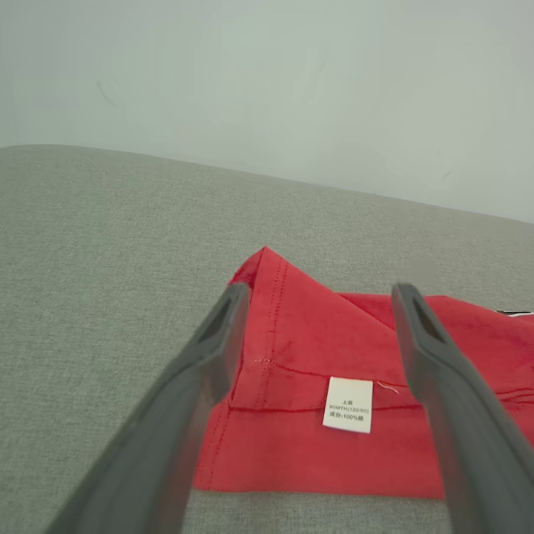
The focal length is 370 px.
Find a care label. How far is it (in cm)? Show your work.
Location: (347, 404)
Edge pixels: (346, 430), (351, 379)
Apparent size = sqrt((351 - 346)^2 + (430 - 379)^2) = 51 px
Physical size ≈ 2.8 cm
Depth = focal length * physical size / apparent size = 370 * 2.8 / 51 = 20.3 cm
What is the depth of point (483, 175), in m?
0.657
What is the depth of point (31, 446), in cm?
16.5
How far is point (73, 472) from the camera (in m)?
0.161
